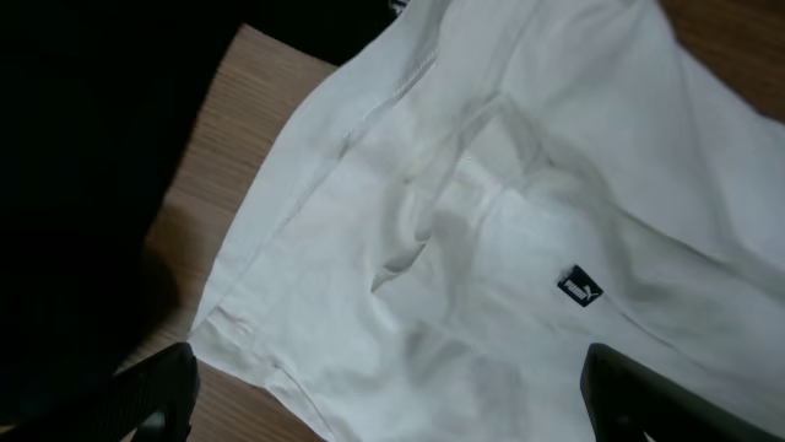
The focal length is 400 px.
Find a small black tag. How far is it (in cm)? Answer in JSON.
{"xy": [577, 284], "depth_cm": 19.1}
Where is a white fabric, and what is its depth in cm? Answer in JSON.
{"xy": [524, 145], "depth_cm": 17.5}
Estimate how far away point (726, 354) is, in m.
0.19
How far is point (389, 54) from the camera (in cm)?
16.9
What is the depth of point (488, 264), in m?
0.19
